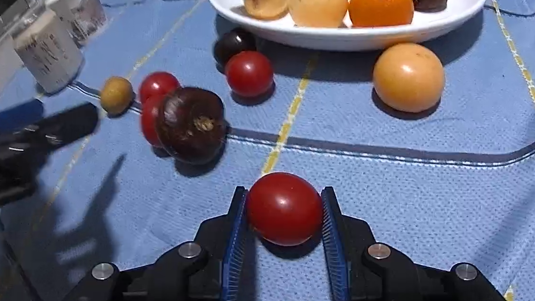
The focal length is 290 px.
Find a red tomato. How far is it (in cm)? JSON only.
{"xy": [284, 209], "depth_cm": 10.5}
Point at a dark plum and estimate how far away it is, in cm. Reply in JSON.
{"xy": [234, 44], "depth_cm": 19.8}
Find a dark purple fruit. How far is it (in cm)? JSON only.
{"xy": [191, 126], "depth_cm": 14.1}
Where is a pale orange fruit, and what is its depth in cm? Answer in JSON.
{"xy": [409, 77], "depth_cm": 14.5}
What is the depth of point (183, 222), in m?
0.140
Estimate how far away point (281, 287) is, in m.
0.113
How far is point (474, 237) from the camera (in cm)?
10.7
